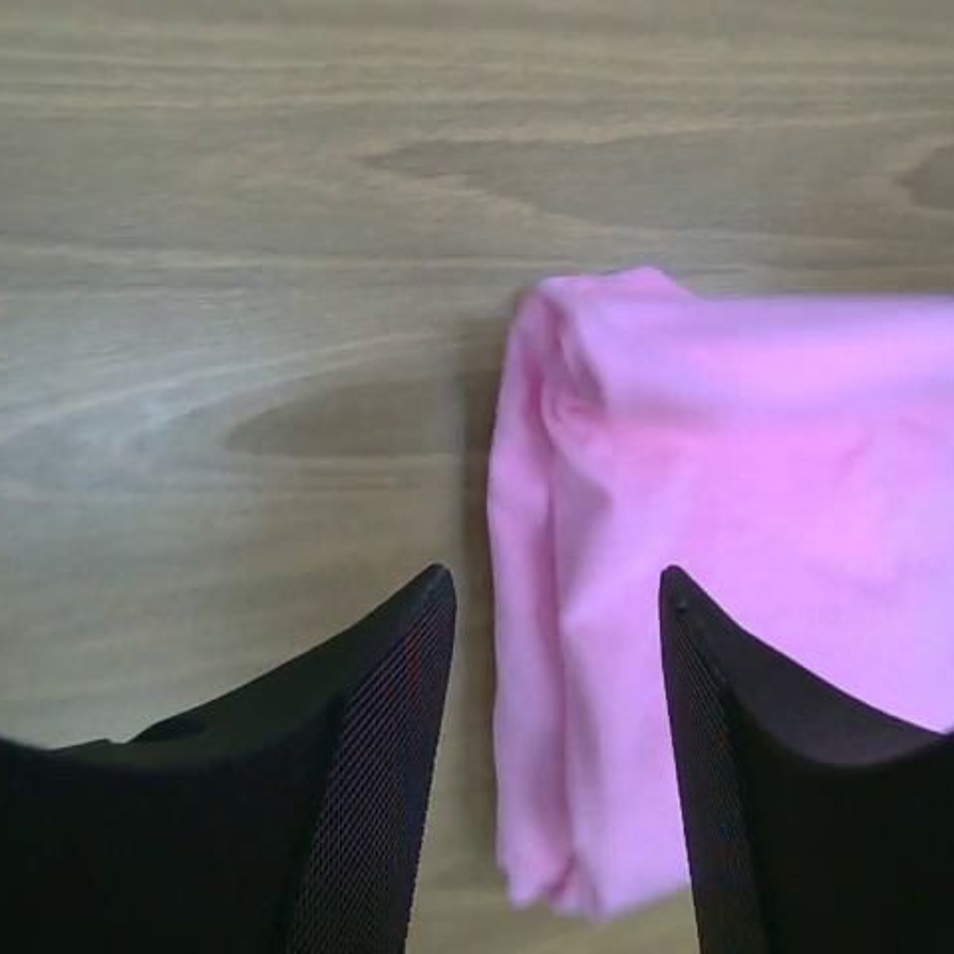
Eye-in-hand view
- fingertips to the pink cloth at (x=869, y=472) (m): 0.156
